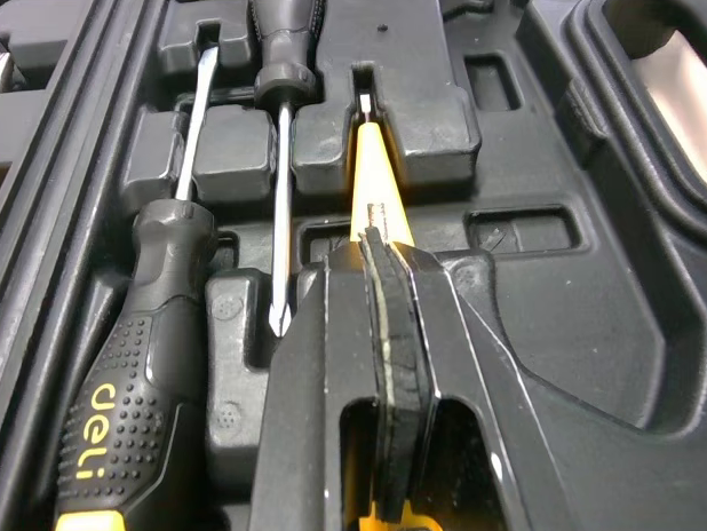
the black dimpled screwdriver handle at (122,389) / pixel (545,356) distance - 88 millimeters
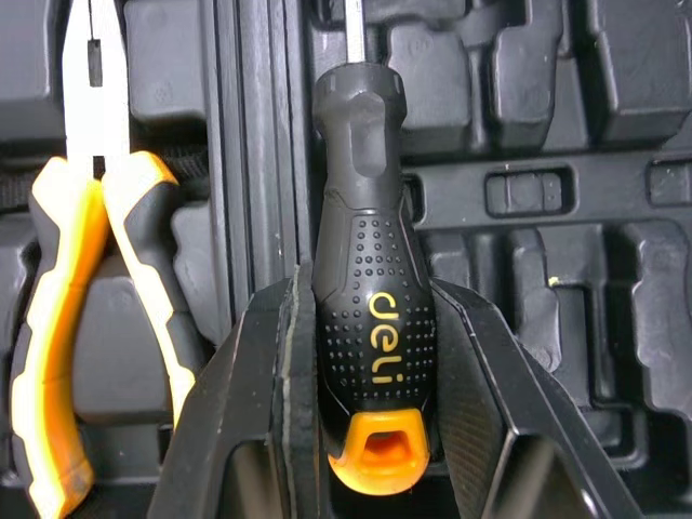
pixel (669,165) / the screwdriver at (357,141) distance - 94 millimeters
